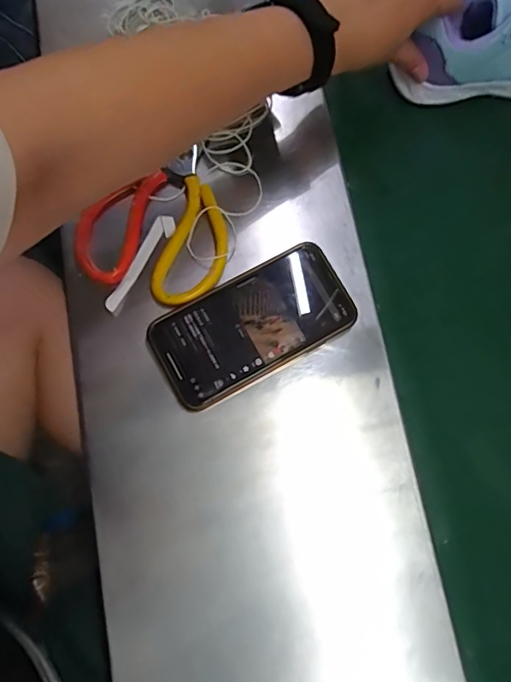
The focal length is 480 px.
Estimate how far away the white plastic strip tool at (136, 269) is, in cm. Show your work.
Opposite edges: (170, 216), (107, 311)
Physical size across the line of sight: about 9.1 cm
Size in pixels = sqrt((170 - 107)^2 + (311 - 216)^2) = 114 px
Distance = focal length * physical size / size in pixels = 480 * 9.1 / 114 = 38.3 cm
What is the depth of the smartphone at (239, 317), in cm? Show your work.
Opposite edges: (162, 372), (339, 277)
Physical size across the line of sight: about 15.5 cm
Size in pixels = sqrt((339 - 162)^2 + (372 - 277)^2) = 201 px
Distance = focal length * physical size / size in pixels = 480 * 15.5 / 201 = 37.0 cm
